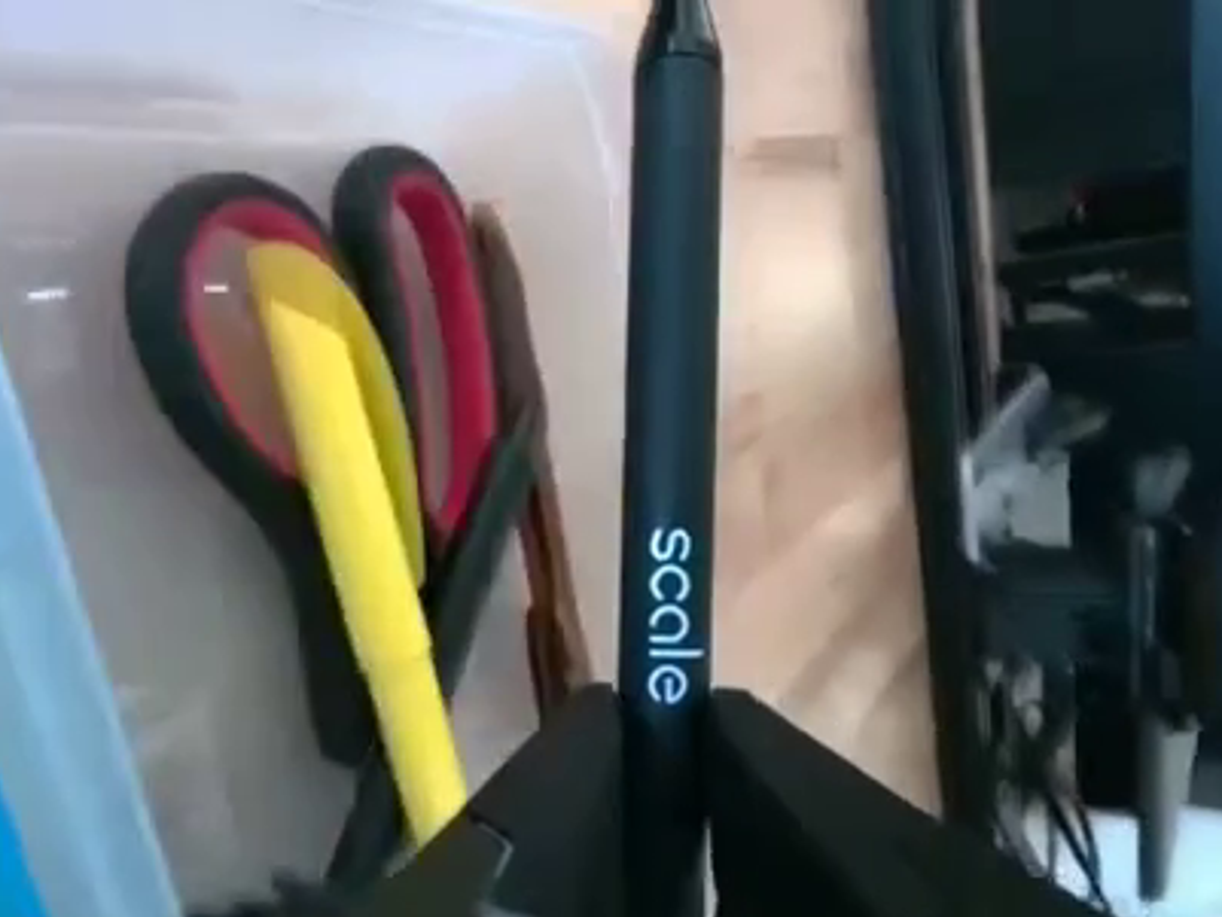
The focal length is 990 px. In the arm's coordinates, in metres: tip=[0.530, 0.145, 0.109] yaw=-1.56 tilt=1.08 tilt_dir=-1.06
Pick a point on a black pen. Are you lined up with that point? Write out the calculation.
Black pen: pixel (662, 485)
Where the gripper would land if lowered straight down: (179, 710)
Error right in the picture ~ -0.011 m, ignoring height (the point only appears right of the landing spot because of the viewpoint)
Error up in the picture ~ 0.026 m
Picture right, in the arm's axes = (cos(yaw), sin(yaw)) = (cos(-1.56), sin(-1.56)) = (0.011, -1.000)
Picture up, in the arm's axes = (-sin(yaw), cos(yaw)) = (1.000, 0.011)
Move = error right * picture right + error up * picture up = -0.011 * (0.011, -1.000) + 0.026 * (1.000, 0.011) = (0.026, 0.011) m
Target = tip + move = (0.530, 0.145) + (0.026, 0.011) = (0.556, 0.156) m
Distance to move = sqrt(0.026**2 + 0.011**2) = 0.028 m
Lined up (within 0.02 m)? 0.028 >= 0.02, so no
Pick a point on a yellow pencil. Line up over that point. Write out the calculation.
Yellow pencil: pixel (351, 522)
Where the gripper would land if lowered straight down: (179, 710)
Error right in the picture ~ 0.008 m
Error up in the picture ~ 0.029 m
Picture right, in the arm's axes = (cos(yaw), sin(yaw)) = (cos(-1.56), sin(-1.56)) = (0.011, -1.000)
Picture up, in the arm's axes = (-sin(yaw), cos(yaw)) = (1.000, 0.011)
Move = error right * picture right + error up * picture up = 0.008 * (0.011, -1.000) + 0.029 * (1.000, 0.011) = (0.029, -0.008) m
Target = tip + move = (0.530, 0.145) + (0.029, -0.008) = (0.559, 0.137) m
Distance to move = sqrt(0.029**2 + (-0.008)**2) = 0.030 m
Lined up already (within 0.02 m)? 0.030 >= 0.02, so no
